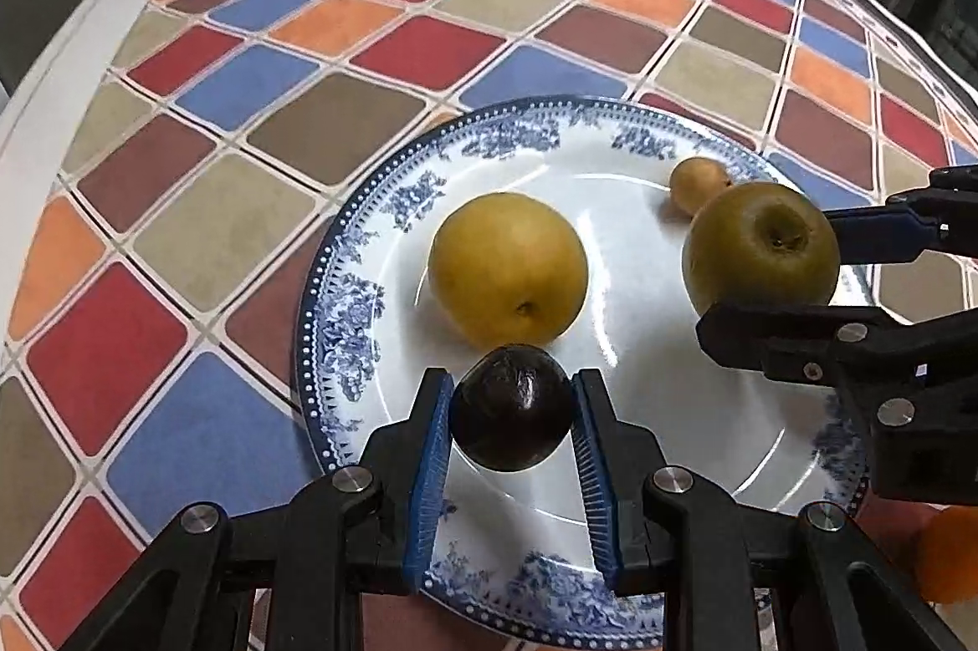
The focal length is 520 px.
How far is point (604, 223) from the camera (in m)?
0.202
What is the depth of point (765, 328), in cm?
11.5
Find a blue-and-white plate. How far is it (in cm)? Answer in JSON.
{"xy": [514, 566], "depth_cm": 12.3}
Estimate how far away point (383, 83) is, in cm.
25.3
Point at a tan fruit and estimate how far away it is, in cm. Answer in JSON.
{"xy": [505, 261], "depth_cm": 14.1}
